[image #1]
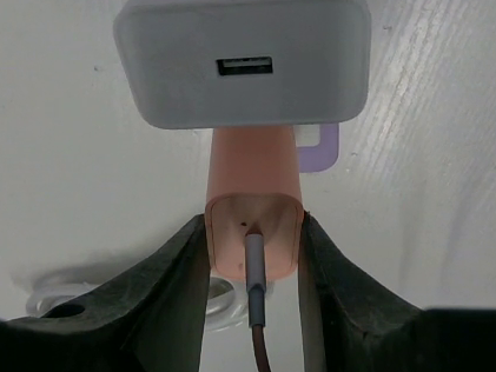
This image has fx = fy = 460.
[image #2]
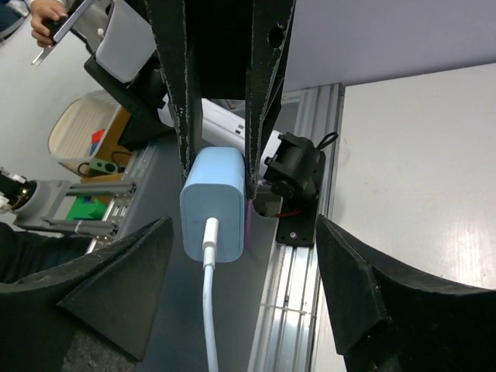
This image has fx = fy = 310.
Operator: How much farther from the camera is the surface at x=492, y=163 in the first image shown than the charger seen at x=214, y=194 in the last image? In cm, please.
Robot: 9.1
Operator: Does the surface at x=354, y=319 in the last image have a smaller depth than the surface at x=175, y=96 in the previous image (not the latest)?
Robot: Yep
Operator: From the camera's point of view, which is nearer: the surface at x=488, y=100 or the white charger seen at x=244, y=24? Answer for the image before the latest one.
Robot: white charger seen at x=244, y=24
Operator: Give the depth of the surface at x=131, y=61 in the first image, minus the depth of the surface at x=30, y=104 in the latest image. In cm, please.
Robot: -158.8
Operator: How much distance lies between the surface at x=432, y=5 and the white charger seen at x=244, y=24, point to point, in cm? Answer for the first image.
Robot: 11.1
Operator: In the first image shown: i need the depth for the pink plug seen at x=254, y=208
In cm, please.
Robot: 13.4
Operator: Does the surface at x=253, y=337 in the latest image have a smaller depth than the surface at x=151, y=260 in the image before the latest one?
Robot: Nope
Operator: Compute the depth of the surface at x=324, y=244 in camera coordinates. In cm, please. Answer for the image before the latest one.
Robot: 11.6
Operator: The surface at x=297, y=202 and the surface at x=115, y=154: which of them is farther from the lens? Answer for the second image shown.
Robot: surface at x=115, y=154
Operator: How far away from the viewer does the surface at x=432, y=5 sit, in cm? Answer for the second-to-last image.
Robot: 17.1
